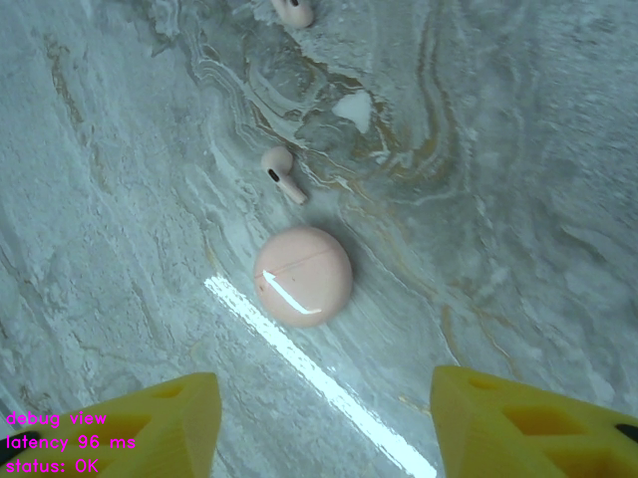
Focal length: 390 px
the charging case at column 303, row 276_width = 48 millimetres
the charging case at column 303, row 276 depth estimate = 180 millimetres
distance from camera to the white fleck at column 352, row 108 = 195 millimetres
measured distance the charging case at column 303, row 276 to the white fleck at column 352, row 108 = 88 millimetres
